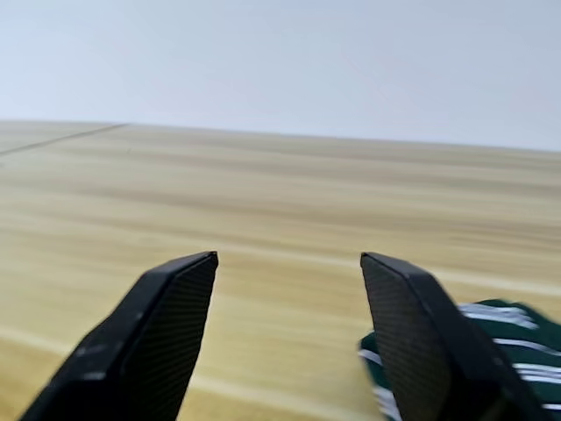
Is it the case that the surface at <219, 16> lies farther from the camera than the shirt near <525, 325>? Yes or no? yes
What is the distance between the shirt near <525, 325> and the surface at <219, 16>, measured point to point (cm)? 62.3 centimetres
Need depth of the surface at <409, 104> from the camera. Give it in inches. 19.9 inches
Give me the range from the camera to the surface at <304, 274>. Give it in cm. 22.9 centimetres
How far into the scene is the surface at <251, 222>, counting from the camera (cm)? 30.0 centimetres
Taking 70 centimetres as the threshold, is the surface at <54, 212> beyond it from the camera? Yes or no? no
